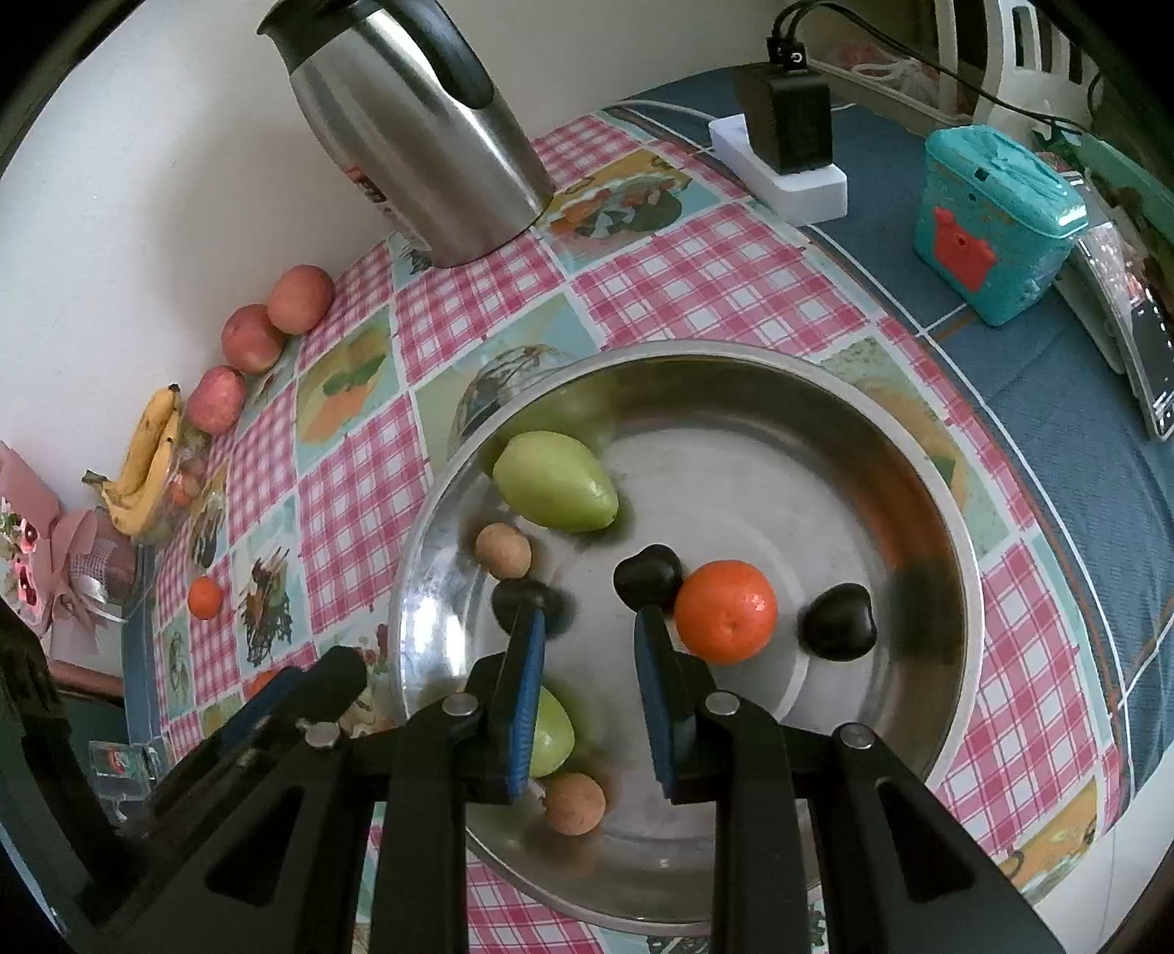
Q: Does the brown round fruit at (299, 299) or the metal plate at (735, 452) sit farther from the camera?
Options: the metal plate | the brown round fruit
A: the brown round fruit
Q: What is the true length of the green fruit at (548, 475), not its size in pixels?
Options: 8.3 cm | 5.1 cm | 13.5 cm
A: 5.1 cm
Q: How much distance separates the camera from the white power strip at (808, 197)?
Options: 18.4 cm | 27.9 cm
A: 18.4 cm
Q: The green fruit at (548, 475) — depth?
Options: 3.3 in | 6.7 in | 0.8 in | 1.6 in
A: 6.7 in
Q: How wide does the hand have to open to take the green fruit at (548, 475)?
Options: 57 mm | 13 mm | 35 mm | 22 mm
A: 35 mm
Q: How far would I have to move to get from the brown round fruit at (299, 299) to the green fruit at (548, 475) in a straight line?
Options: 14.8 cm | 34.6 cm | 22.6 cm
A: 34.6 cm
